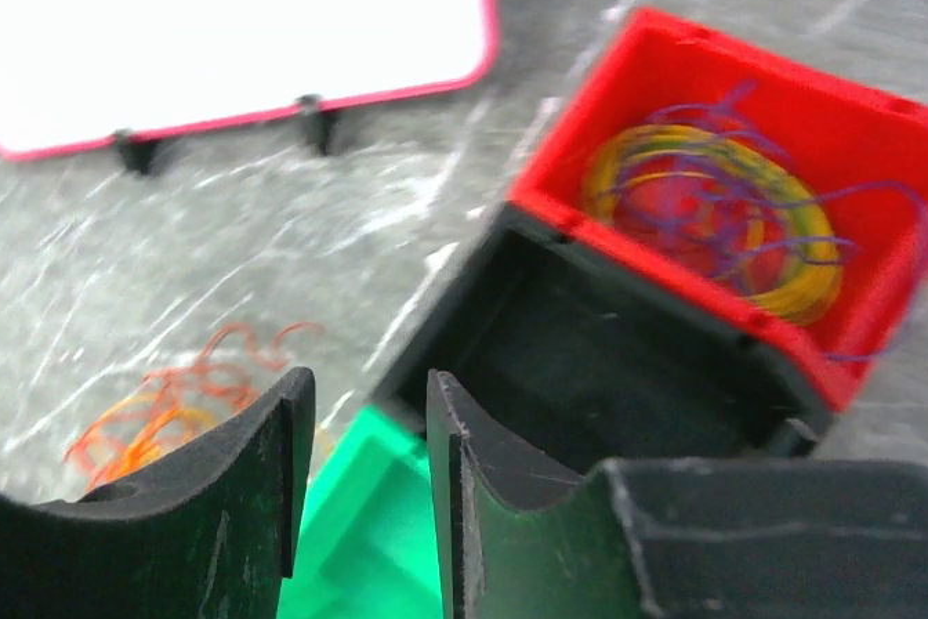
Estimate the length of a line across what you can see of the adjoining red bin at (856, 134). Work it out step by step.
Real size ≈ 17.9 cm
Edges: (592, 71), (919, 280)
Size in the image = √((919 − 592)² + (280 − 71)²) = 388 px
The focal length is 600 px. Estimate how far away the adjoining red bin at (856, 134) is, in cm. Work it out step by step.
Depth = focal length × real size / size in the image = 600 × 17.9 / 388 = 27.7 cm
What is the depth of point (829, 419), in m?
0.270
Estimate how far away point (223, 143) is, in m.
0.449
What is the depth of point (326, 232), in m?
0.408
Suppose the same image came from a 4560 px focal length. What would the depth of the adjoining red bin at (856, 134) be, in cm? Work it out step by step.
Depth = focal length × real size / size in the image = 4560 × 17.9 / 388 = 210.4 cm
